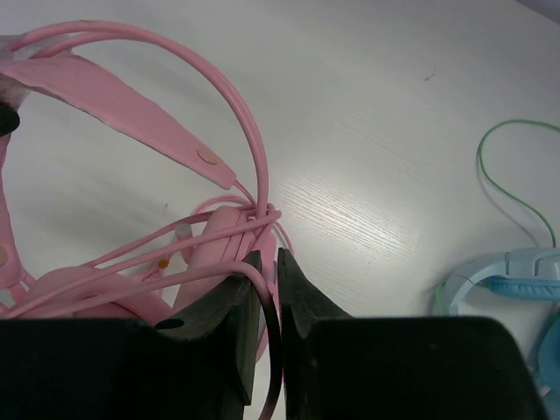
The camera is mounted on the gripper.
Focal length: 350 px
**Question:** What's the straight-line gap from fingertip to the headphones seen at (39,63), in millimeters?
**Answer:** The fingertips are 143 millimeters from the headphones seen at (39,63).

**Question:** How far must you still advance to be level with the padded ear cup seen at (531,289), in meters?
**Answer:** That'd be 0.081 meters.

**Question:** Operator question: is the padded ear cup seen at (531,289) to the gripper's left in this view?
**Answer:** no

